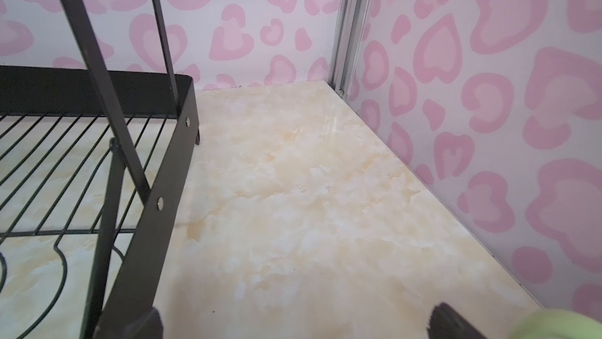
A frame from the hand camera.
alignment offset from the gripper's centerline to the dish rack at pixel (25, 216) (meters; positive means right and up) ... -0.217, -0.040
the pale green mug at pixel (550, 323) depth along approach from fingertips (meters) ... 0.012
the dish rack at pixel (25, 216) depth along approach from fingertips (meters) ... 0.112
